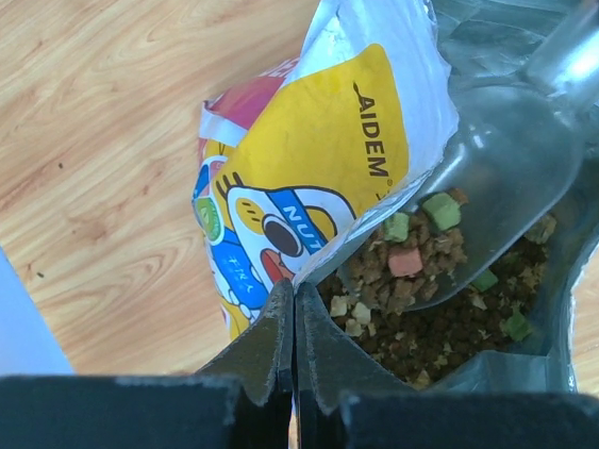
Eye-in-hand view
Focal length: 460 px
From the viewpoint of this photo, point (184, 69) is 42.7 centimetres away.
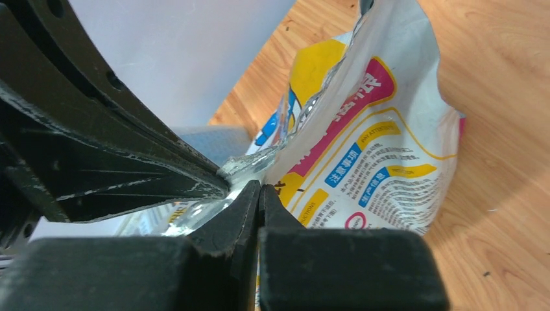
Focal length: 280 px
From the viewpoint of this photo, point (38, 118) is 8.5 centimetres away.
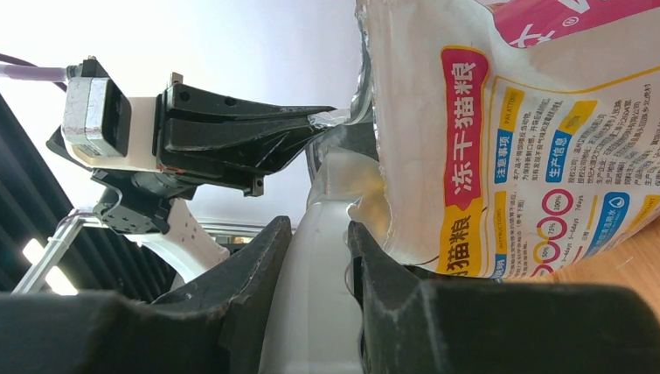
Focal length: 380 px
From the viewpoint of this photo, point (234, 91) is 70.8 centimetres away.
